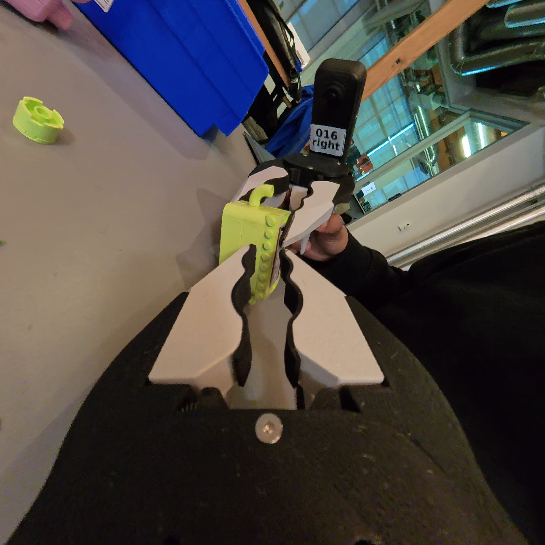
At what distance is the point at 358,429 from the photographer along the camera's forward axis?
0.05 m

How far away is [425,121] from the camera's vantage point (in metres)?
4.16

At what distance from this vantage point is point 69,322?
0.10 m

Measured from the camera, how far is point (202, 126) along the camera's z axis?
0.847 ft

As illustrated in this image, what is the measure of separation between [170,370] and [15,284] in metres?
0.08

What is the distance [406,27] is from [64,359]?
5.76 metres

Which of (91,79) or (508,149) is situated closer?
(91,79)

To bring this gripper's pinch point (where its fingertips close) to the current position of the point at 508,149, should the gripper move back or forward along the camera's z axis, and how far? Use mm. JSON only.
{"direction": "forward", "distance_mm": 2110}

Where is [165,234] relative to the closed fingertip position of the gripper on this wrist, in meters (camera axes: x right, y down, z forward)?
(-0.075, -0.012, 0.008)

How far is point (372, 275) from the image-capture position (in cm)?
32.0

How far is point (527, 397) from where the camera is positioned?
0.16 metres

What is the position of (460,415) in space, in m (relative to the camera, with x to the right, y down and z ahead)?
(0.140, 0.106, 0.170)

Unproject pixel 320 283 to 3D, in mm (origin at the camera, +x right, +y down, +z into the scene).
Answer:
(22, 5, 102)

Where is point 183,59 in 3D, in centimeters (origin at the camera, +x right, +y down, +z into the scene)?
(-8.4, -20.0, 21.5)

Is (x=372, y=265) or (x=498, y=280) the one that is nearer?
(x=498, y=280)

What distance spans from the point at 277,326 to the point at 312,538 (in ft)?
0.62

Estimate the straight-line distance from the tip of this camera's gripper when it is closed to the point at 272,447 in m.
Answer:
0.12

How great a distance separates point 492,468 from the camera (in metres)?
0.14

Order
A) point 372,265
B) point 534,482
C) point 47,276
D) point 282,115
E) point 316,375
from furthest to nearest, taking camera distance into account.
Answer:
point 282,115, point 372,265, point 534,482, point 47,276, point 316,375

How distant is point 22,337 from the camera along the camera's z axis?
0.08 metres

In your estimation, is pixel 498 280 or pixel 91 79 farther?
pixel 498 280

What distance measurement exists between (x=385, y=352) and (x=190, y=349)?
61 mm

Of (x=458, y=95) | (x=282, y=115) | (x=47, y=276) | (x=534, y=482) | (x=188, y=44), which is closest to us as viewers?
(x=47, y=276)

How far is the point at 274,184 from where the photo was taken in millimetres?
217

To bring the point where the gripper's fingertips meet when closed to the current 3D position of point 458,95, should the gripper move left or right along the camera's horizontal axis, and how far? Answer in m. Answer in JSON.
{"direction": "right", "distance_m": 2.568}

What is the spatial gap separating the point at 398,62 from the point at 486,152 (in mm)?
1300

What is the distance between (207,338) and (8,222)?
0.10 meters
